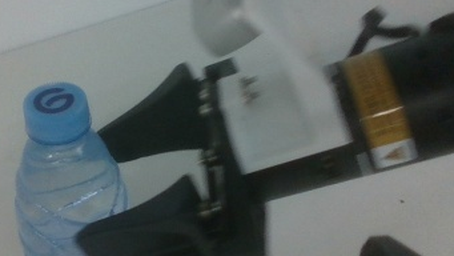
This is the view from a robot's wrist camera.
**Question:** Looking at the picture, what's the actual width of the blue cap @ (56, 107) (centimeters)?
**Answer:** The blue cap @ (56, 107): about 3.0 cm.

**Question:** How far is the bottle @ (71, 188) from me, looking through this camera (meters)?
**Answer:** Close to 0.308 m.

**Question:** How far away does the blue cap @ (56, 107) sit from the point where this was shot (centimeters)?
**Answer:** The camera is 29.3 cm from the blue cap @ (56, 107).

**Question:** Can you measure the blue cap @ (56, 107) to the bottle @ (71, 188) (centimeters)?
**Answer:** roughly 4.4 cm

